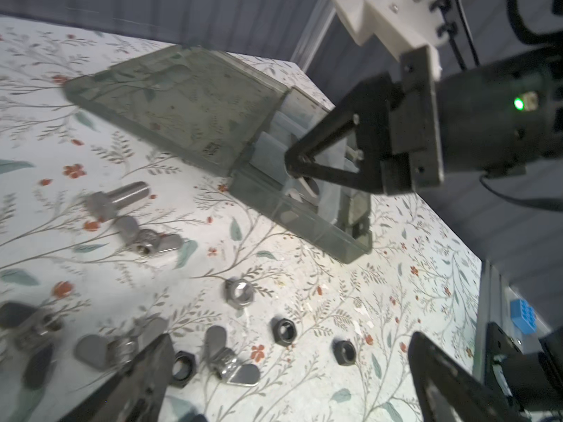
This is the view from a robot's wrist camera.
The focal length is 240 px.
Along the viewing direction, how far away is point (217, 281) in centimeters? 23.8 cm
What distance is point (315, 72) from the camera at in centimeters? 73.0 cm
From the camera, how far is point (167, 271) in centimeters? 22.4 cm
Which has the lower depth value, point (510, 132) or point (77, 302)? Point (510, 132)
Check if point (206, 292) is closer to camera than point (117, 119). Return a boolean. True
